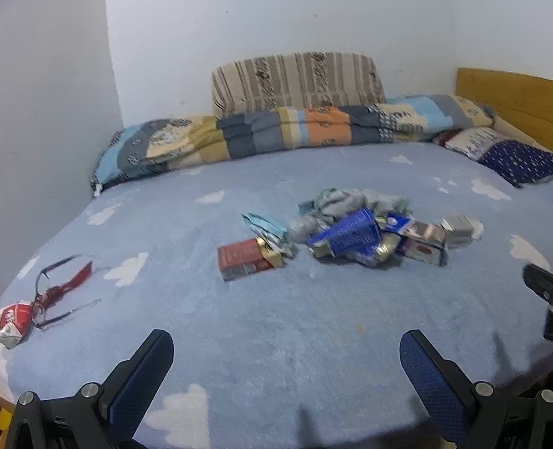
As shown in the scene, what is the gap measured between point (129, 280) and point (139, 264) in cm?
4.4

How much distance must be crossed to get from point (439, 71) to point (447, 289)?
59.12 inches

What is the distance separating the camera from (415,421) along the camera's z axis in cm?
17.2

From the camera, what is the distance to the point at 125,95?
3.830ft

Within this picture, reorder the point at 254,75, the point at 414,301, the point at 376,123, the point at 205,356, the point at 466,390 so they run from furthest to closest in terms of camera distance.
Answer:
the point at 254,75, the point at 376,123, the point at 414,301, the point at 205,356, the point at 466,390

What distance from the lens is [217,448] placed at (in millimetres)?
176

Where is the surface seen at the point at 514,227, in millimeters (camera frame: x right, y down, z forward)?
(473, -12, 375)

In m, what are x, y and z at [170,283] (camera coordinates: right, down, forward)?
(-0.160, 0.086, 0.372)

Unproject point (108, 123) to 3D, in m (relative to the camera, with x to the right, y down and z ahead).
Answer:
(-0.840, -0.527, 1.079)

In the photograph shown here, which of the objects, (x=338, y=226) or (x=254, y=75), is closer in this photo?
(x=338, y=226)

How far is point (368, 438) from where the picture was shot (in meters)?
0.17

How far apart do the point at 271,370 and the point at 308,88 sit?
1.17 metres

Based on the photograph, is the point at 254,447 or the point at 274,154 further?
the point at 274,154

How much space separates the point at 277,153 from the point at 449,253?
29.47 inches

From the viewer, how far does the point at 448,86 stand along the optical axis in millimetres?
1196

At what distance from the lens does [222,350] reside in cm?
25.9

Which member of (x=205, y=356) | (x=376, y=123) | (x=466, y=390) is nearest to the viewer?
(x=466, y=390)

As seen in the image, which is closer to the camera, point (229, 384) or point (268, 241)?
point (229, 384)

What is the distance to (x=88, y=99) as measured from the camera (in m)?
0.89

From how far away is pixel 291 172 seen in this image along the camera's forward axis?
0.76 meters

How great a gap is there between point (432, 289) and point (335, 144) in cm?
78.6

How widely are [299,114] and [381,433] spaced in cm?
99.8

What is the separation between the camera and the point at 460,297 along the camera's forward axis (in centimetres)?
27.1
